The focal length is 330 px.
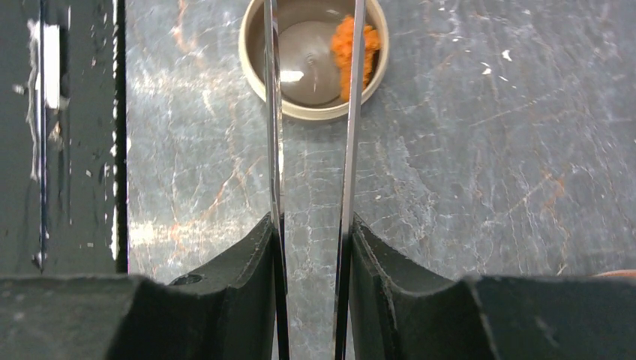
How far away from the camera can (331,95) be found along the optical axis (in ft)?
0.936

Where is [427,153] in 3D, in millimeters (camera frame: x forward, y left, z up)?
(302, -103, 26)

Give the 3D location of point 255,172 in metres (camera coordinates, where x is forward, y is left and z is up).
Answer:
(0.291, 0.055, 0.008)

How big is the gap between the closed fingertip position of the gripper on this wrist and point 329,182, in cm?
14.8

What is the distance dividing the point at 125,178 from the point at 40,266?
10.3 cm

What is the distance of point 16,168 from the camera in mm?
275

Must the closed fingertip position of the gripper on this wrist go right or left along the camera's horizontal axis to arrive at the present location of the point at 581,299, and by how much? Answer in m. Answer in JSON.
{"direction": "right", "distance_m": 0.029}

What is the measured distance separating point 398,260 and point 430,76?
257 millimetres

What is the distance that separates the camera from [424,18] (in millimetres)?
300

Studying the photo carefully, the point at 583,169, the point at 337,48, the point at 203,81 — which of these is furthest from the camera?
the point at 583,169

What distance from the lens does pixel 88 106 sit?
0.922 feet

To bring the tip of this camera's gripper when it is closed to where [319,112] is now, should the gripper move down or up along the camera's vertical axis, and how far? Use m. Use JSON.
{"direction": "up", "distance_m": 0.068}

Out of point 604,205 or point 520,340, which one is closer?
point 520,340

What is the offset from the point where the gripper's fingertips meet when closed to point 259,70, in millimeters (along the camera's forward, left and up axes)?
(116, 45, 107)

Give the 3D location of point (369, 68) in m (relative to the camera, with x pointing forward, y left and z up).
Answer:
(0.265, -0.043, 0.092)

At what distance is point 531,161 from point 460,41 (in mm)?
133

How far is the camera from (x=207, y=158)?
0.946 feet

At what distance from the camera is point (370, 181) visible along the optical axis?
0.979 ft

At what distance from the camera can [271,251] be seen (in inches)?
4.58

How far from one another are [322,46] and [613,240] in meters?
0.337

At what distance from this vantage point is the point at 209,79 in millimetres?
288

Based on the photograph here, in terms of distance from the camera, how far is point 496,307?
0.033 m

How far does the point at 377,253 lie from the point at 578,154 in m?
0.324

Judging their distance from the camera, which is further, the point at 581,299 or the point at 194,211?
the point at 194,211

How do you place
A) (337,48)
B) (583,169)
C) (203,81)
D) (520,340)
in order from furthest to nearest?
(583,169) > (203,81) > (337,48) > (520,340)

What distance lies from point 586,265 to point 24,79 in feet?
1.780
